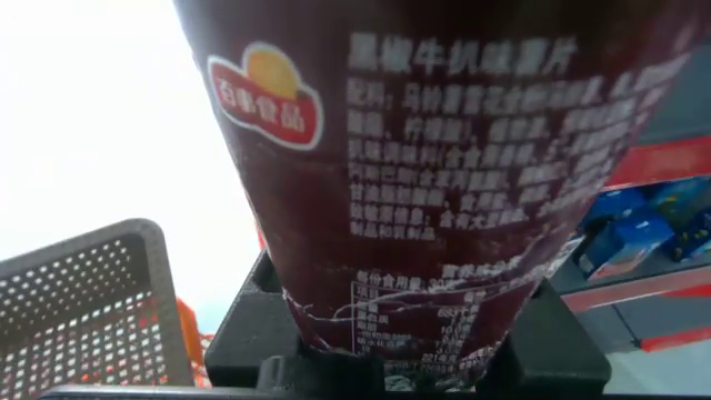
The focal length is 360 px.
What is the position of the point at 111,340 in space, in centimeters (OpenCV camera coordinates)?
(-24.7, 13.8, 36.5)

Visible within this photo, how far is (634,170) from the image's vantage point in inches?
13.54

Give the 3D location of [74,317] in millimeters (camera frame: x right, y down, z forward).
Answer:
(-294, 118, 378)

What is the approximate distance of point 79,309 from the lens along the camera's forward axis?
14.80 inches

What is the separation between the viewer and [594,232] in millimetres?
609

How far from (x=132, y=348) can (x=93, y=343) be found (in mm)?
41

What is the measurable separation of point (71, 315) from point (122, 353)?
0.075m

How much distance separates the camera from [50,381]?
13.59 inches

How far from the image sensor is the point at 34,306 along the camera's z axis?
0.355m

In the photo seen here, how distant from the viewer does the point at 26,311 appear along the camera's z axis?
0.355 metres

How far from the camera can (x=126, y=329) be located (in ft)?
1.220

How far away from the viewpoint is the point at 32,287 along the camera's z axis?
348 mm

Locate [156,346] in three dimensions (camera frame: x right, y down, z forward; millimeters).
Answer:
(-200, 142, 363)

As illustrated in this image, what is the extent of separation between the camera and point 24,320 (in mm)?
358
